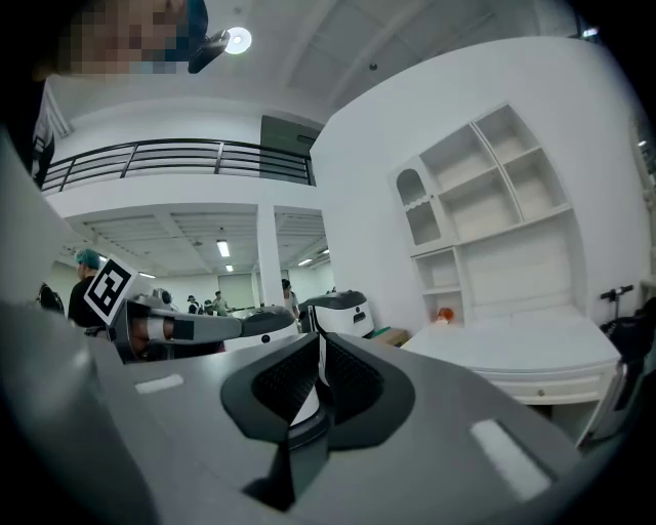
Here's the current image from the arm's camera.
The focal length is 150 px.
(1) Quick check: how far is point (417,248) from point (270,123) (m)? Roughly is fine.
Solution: 4.5 meters.
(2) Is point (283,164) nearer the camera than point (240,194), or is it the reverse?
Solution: Point (240,194).
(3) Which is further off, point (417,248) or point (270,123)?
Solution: Point (270,123).
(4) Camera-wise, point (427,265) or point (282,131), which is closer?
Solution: Point (427,265).
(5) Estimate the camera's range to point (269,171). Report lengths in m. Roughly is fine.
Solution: 2.2 meters.
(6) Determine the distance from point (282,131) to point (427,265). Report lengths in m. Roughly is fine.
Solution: 4.7 meters.
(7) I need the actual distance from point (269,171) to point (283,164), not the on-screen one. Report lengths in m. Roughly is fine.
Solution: 0.4 meters.
